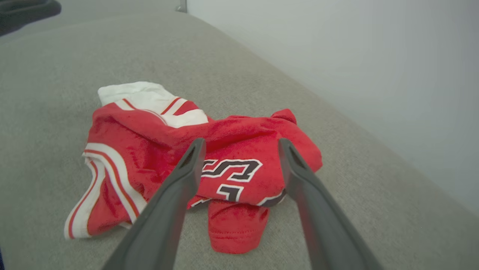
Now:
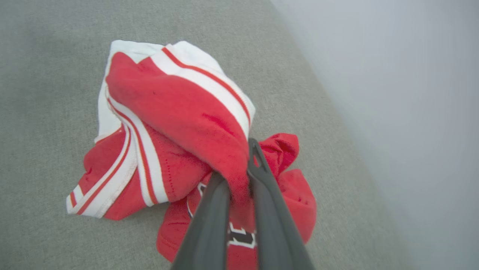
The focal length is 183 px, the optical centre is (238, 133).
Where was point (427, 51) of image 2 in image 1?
[358, 19]
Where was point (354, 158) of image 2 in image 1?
[344, 119]
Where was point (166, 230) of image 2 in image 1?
[217, 224]
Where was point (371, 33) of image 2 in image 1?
[309, 24]
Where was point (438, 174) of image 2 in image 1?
[417, 108]
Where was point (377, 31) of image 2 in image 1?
[313, 21]
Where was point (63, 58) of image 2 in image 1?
[61, 121]
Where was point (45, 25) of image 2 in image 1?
[34, 100]
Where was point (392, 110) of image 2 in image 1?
[355, 74]
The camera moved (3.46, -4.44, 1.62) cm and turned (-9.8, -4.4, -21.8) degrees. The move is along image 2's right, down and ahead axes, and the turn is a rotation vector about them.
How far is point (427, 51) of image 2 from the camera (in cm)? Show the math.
Same point in image 1: (358, 19)
Lens distortion: too large to triangulate
Estimated depth: about 32.9 cm
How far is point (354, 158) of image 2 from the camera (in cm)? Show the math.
Same point in image 1: (344, 119)
Lens distortion: small
With the camera's turn undone = (344, 119) rotated by (9.8, 4.4, 21.8) degrees = (368, 132)
Shift in y = 132 - 158 = -26 px
Pixels from centre = 132 - 133 = -1 px
Depth = (focal length * move down - pixels from centre * move ahead) / shift = (183 * (-4.44) - (-1) * 1.62) / (-26) = (-812.52 - (-1.62)) / (-26) = -810.9 / (-26) = 31.2 cm
